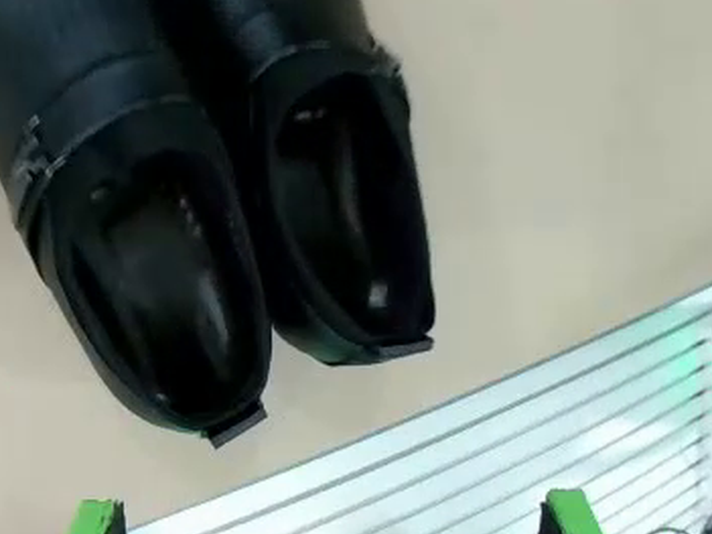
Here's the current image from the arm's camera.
Give me the range from the camera to pixel 325,169.

From where the picture was taken, pixel 325,169 is about 272 millimeters away.

Give me the depth of pixel 398,311.

The photo places pixel 398,311 at a depth of 277 millimeters.

Is pixel 550,220 located more distant from the camera compared to pixel 205,313? Reply YES or NO.

YES

How much distance lies between pixel 82,242 and pixel 321,72, point to point?

The estimated distance from pixel 321,72 to pixel 82,242 is 96 millimeters.

Is it pixel 566,175 or pixel 321,72 that's farther from the camera?

Checking pixel 566,175 against pixel 321,72, the farther from the camera turns out to be pixel 566,175.

